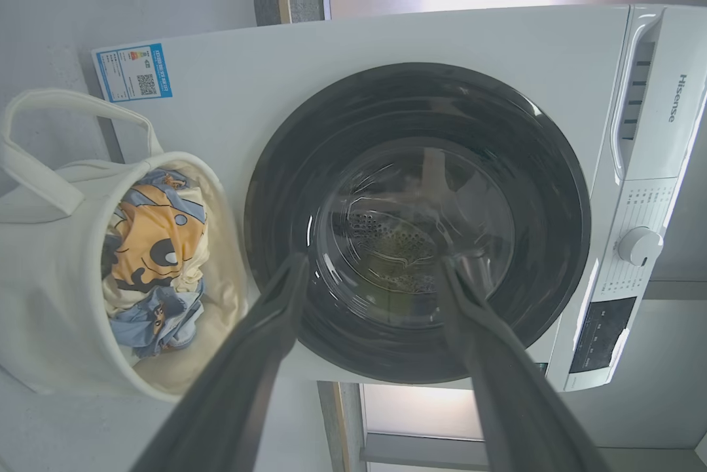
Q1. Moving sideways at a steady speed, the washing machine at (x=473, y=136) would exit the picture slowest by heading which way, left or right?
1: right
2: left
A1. 2: left

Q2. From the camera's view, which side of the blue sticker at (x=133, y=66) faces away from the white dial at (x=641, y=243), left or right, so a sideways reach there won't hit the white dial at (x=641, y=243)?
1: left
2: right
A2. 1: left

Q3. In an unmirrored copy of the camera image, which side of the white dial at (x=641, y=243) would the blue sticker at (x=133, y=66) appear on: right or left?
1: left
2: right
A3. 1: left

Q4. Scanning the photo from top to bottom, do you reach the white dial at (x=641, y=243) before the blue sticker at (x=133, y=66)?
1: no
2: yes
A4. 1: no

